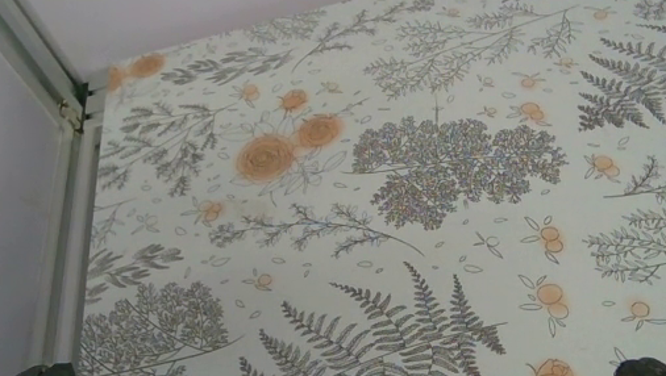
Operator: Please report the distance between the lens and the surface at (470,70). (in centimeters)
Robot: 40.2
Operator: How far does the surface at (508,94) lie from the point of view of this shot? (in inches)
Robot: 15.1
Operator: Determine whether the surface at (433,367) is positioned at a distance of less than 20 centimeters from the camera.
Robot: no
